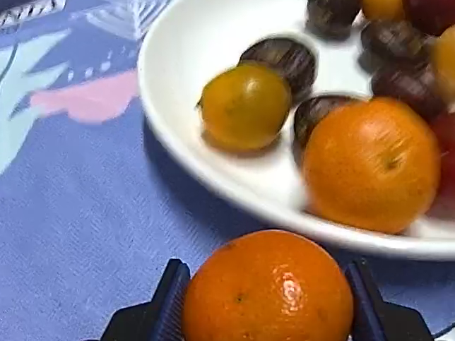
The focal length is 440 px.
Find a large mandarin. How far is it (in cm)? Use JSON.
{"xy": [372, 164], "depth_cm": 12.7}
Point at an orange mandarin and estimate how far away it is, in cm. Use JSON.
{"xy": [268, 313], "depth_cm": 9.5}
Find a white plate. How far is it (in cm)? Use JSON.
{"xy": [194, 11], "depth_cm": 24.5}
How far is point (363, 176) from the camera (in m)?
0.128
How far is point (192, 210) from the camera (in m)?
0.183
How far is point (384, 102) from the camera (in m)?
0.141
